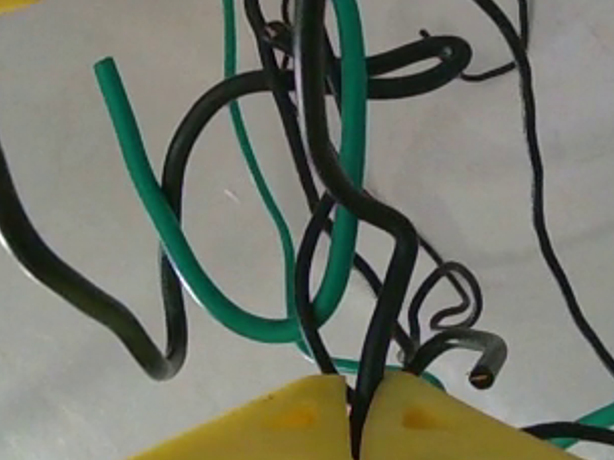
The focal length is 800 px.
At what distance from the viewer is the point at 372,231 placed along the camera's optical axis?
21.5 cm

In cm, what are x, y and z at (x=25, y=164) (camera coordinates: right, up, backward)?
(-10.6, 2.5, -30.3)

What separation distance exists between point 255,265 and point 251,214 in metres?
0.01

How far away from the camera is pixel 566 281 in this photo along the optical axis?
0.605ft

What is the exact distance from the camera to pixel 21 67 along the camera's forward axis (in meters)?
0.30

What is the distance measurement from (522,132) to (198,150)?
106 millimetres

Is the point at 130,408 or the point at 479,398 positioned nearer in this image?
the point at 479,398

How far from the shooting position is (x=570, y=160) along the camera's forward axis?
0.592 ft

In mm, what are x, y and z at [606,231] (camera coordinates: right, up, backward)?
(68, 0, -177)

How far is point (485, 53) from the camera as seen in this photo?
0.19 metres

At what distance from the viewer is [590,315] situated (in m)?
0.18

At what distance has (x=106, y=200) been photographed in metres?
0.28

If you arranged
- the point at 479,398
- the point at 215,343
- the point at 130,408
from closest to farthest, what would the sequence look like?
the point at 479,398
the point at 215,343
the point at 130,408

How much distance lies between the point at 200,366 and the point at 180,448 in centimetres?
18.3

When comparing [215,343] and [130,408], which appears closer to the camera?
[215,343]

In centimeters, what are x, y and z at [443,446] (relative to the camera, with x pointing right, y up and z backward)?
(1.3, -2.0, -7.6)

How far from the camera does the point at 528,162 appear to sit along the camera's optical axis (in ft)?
0.61

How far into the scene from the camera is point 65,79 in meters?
0.29

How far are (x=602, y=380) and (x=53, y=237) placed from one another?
0.20m

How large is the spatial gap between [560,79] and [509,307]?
0.184 feet

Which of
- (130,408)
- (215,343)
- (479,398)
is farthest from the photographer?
(130,408)
